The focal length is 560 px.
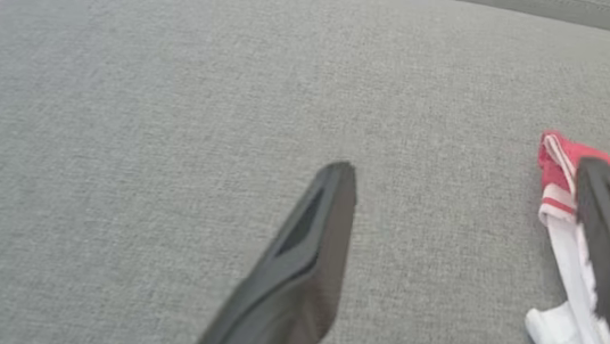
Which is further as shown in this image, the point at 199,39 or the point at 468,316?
the point at 199,39

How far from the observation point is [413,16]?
1.279ft

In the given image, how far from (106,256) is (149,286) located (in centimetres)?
2.2

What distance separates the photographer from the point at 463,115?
28.9 cm

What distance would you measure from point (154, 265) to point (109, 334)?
0.028 meters

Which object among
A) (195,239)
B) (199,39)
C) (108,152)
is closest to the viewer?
(195,239)

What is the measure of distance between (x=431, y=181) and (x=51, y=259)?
148 mm

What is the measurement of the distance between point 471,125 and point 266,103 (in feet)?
0.347

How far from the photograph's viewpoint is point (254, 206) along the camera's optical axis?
243mm

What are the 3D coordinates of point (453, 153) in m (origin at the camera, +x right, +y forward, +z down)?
(0.071, 0.266, -0.009)

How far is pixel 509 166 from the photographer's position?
260 mm

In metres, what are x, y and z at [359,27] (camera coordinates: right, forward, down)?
(0.034, 0.365, -0.095)

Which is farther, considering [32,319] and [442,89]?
[442,89]

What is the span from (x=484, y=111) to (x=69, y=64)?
0.217 metres

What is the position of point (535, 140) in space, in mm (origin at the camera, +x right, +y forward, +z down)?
(119, 275, -16)

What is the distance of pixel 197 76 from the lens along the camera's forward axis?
314 mm

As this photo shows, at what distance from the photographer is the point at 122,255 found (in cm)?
22.8

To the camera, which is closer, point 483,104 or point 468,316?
point 468,316

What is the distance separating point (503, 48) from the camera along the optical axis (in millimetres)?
357

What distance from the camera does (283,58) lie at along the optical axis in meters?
0.328

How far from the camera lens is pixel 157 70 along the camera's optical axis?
319 mm

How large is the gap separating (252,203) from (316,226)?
0.511 feet

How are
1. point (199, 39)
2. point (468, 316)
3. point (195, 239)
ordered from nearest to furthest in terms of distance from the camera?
point (468, 316) < point (195, 239) < point (199, 39)
